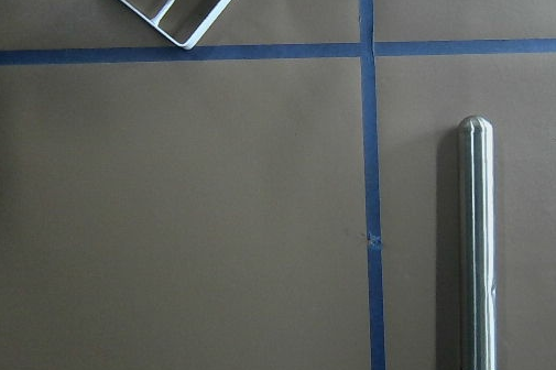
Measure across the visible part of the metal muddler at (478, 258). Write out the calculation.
True size: about 2.2 cm
Opposite edges: (461, 258), (494, 258)
Size in the image = 494 - 461 = 33 px
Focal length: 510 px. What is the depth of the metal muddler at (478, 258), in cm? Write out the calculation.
Depth = focal length * true size / size in the image = 510 * 2.2 / 33 = 34.0 cm
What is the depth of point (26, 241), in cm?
33.9
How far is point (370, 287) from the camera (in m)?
0.356
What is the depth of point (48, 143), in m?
0.340
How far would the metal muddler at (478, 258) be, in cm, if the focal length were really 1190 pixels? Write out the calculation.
Depth = focal length * true size / size in the image = 1190 * 2.2 / 33 = 79.3 cm
